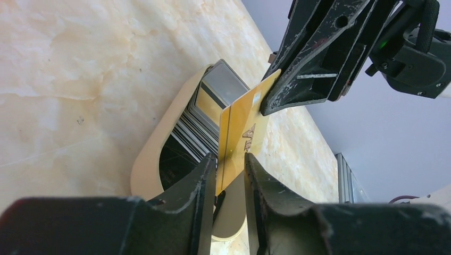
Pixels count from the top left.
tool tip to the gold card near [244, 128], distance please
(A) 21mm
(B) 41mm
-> (A)
